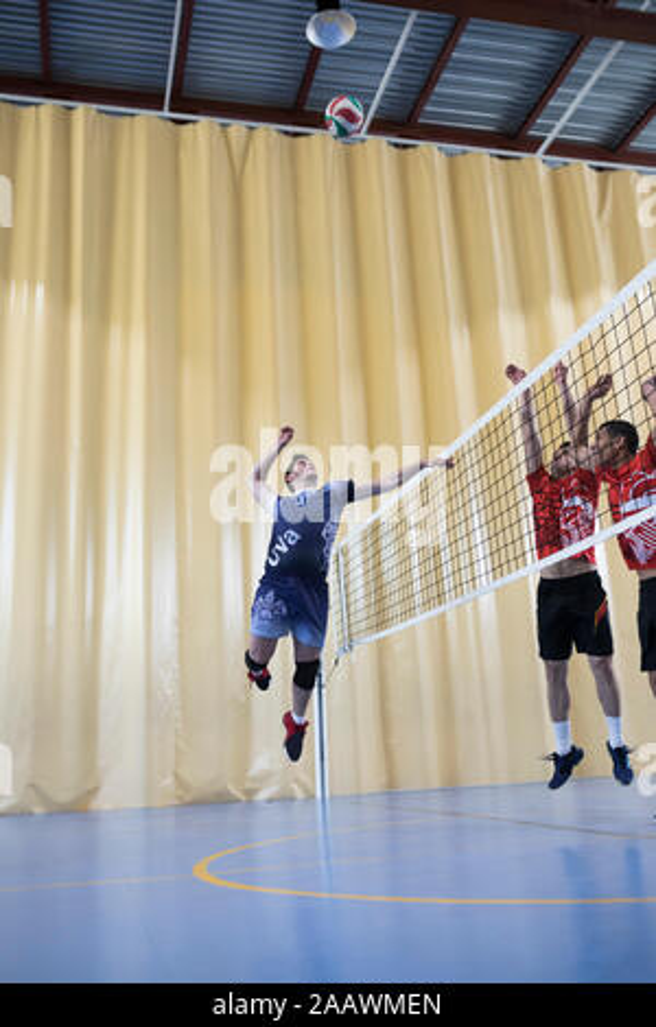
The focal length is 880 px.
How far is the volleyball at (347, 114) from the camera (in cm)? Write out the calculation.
Edge pixels: (344, 95), (344, 139)
Physical size ≈ 30.6 cm
Apparent size = 139 - 95 = 44 px
Distance = focal length * physical size / apparent size = 880 * 30.6 / 44 = 612.0 cm
